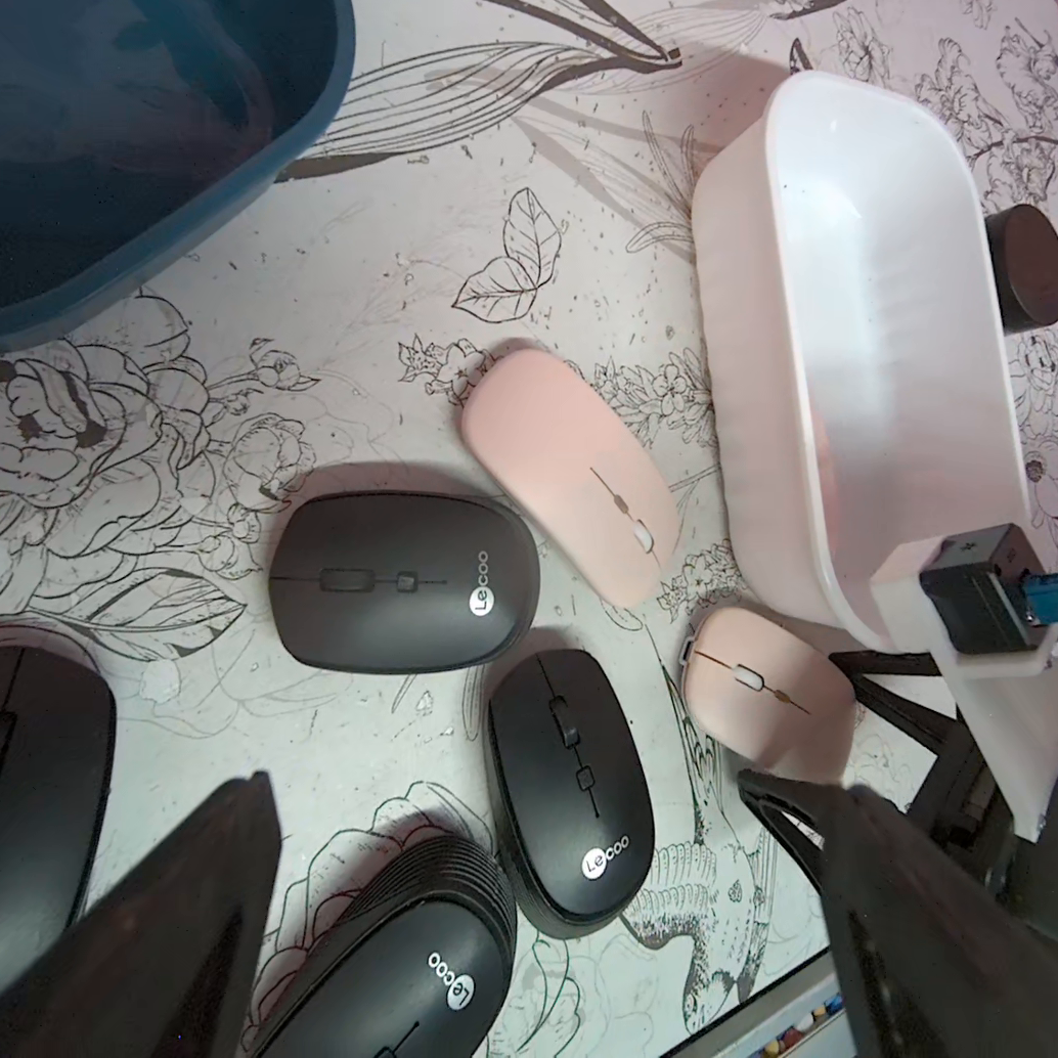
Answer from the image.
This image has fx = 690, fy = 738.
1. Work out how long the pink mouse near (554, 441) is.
4.3 inches
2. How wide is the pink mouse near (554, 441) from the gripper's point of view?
2.1 inches
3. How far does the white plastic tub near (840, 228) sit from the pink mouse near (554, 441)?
9.3 inches
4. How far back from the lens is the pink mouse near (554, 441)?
10.7 inches
